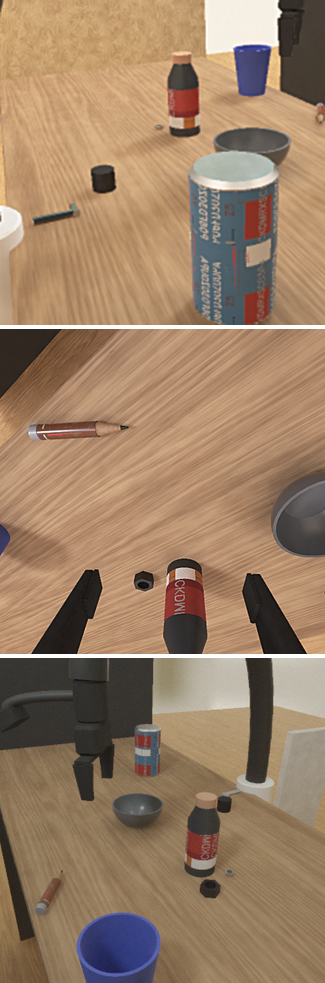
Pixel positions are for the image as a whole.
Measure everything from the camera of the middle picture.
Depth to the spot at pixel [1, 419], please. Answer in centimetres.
102.8

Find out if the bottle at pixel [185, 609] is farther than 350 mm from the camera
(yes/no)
No.

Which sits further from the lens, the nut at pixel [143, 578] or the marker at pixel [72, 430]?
nut

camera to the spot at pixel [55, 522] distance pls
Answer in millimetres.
289

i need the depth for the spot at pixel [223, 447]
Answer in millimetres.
219

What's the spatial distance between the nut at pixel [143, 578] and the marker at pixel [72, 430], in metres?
0.216

